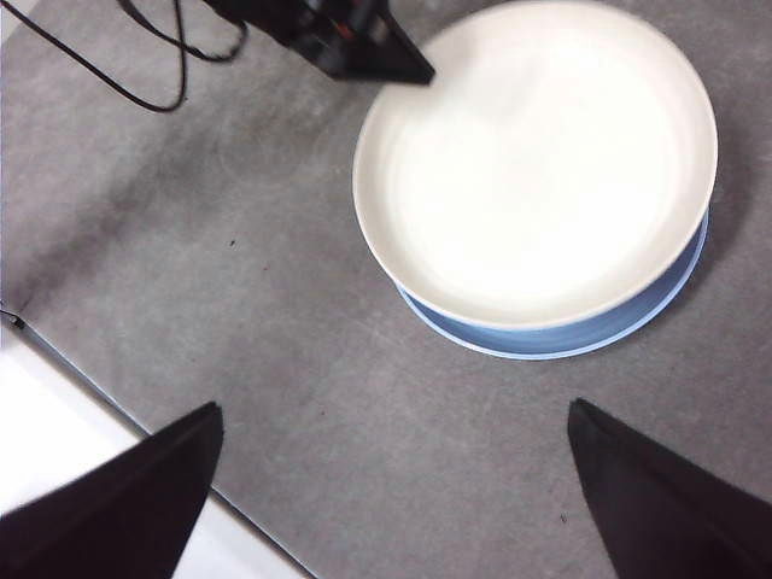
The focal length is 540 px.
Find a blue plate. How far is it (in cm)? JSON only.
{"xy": [583, 337], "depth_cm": 31.6}
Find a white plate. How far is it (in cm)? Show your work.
Position in the image: (528, 187)
Edges: (354, 165), (715, 165)
Size in pixels = 715 - 354 = 361 px
Physical size ≈ 20.7 cm
Distance from the camera = focal length · physical size / size in pixels = 540 · 20.7 / 361 = 31.0 cm
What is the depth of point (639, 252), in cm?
31.0
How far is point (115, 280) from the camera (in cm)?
46.7
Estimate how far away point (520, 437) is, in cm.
32.2
